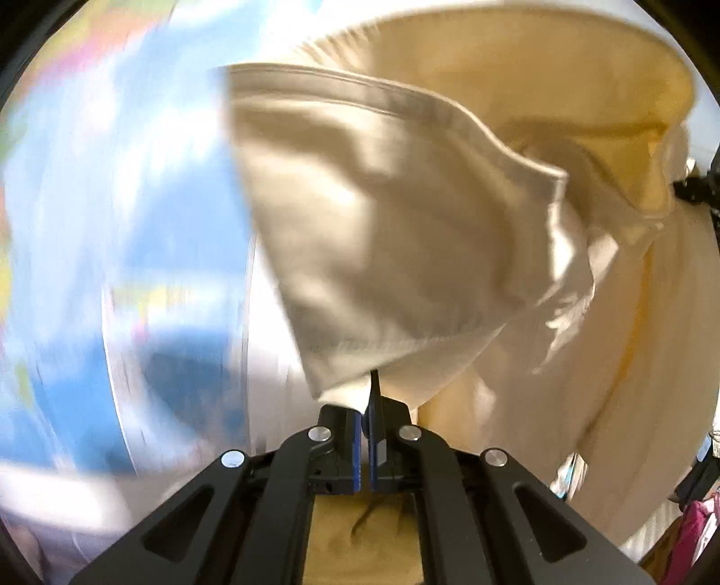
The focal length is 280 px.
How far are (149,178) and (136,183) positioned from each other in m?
0.01

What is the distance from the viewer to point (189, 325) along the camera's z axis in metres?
0.17

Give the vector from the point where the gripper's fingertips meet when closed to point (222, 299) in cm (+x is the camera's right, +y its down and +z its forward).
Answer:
(-9.5, -3.7, 4.7)

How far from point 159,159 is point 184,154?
22 mm

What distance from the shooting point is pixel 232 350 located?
18.0cm

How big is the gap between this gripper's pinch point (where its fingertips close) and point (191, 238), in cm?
15.6

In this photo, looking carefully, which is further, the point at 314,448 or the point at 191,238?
the point at 191,238

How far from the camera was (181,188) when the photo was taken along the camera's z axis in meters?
0.17

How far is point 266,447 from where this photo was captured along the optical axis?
195 mm

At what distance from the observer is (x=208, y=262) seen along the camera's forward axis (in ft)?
0.58

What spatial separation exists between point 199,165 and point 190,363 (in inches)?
6.00

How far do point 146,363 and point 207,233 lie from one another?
0.12 m

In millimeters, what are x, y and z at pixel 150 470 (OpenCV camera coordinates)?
(-209, 167, 178)

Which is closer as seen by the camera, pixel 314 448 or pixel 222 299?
pixel 314 448

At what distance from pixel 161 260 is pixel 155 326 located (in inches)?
2.01

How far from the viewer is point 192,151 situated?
0.17 metres

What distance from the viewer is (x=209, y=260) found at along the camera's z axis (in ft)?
0.58

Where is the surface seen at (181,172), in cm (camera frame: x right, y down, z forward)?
(-14.1, -10.3, 16.8)

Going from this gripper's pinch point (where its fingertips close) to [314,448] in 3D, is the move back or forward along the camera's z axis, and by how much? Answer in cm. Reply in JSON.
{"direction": "back", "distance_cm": 5.4}

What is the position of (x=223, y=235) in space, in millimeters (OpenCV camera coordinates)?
(-98, -49, 179)

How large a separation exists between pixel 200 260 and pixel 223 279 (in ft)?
0.08

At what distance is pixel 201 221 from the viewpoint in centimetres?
17.6

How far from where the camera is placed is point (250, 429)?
18.8 cm
